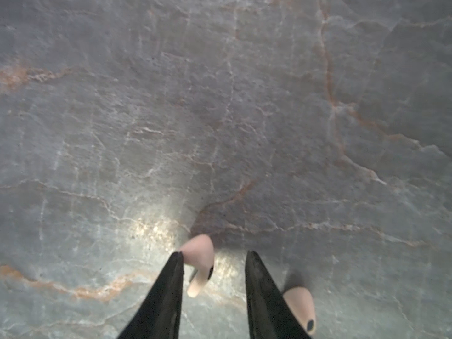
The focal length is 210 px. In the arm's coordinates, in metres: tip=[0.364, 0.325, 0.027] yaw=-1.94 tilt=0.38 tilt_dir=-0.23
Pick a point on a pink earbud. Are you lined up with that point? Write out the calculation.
Pink earbud: pixel (198, 261)
Where the gripper would land: (213, 257)
Gap right in the image ≈ -0.007 m
Gap up in the image ≈ -0.002 m
Image right, in the arm's axes = (cos(yaw), sin(yaw)) = (cos(-1.94), sin(-1.94)) = (-0.361, -0.933)
Image up, in the arm's axes = (-sin(yaw), cos(yaw)) = (0.933, -0.361)
Move = gap right * image right + gap up * image up = -0.007 * (-0.361, -0.933) + (-0.002) * (0.933, -0.361) = (0.001, 0.007) m
Goal = tip + move = (0.364, 0.325) + (0.001, 0.007) = (0.365, 0.332) m
Length of the move = sqrt(0.001^2 + 0.007^2) = 0.007 m
Lined up (within 0.02 m)? 0.007 < 0.02, so yes
